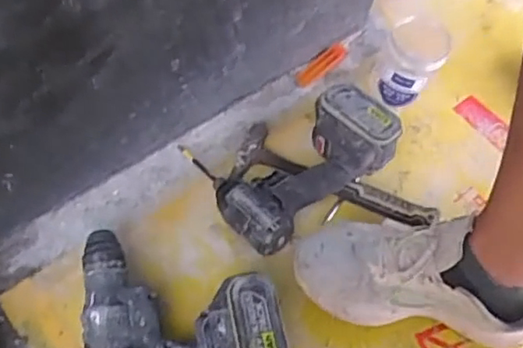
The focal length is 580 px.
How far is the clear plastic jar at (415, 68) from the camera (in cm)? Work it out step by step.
Opposite edges: (441, 25), (380, 99)
Actual size ~ 13.4 cm
Size in the image = sqrt((441 - 380)**2 + (99 - 25)**2) = 96 px
Distance from the camera = focal length * actual size / size in the image = 580 * 13.4 / 96 = 81.0 cm
